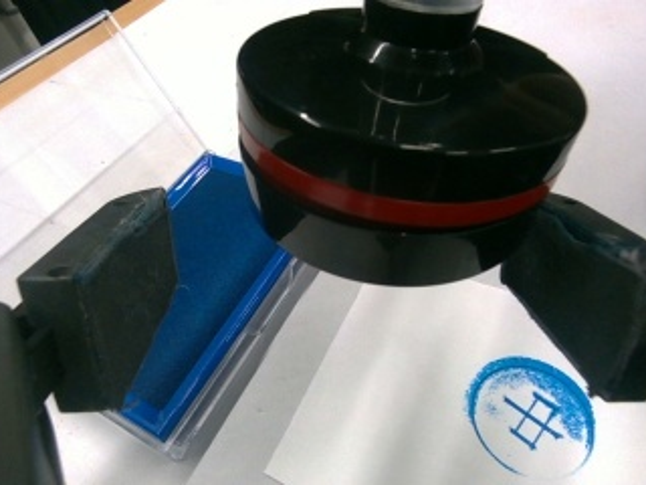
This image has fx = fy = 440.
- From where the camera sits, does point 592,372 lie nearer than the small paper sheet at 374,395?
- yes
